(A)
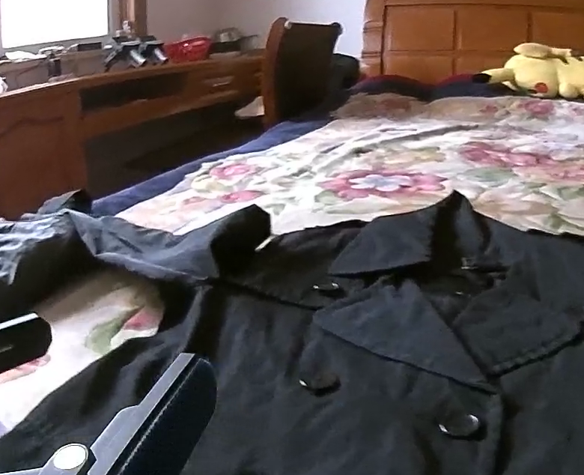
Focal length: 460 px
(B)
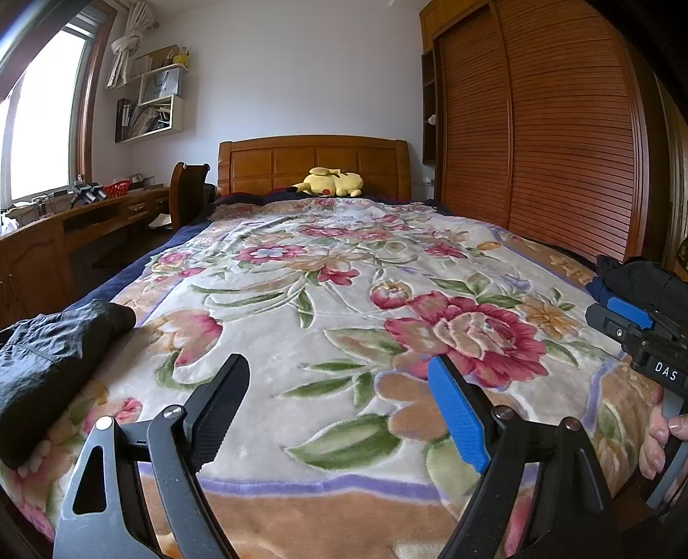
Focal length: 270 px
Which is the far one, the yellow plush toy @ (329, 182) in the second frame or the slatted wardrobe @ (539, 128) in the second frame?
yellow plush toy

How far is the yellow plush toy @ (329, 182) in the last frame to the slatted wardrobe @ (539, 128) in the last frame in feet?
4.1

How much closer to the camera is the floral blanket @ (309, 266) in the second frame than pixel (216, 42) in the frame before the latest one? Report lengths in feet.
4.9

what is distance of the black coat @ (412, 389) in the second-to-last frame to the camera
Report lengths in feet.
0.9

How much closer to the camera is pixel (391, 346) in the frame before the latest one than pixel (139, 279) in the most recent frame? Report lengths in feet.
0.7

